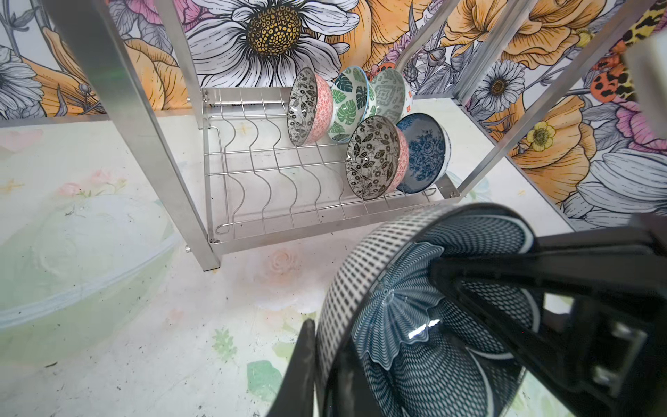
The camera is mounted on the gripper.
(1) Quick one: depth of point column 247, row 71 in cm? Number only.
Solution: 47.6
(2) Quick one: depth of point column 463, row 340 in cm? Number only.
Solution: 13.0
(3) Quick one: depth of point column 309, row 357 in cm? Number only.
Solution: 7.2
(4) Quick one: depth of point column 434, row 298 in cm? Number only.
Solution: 14.1
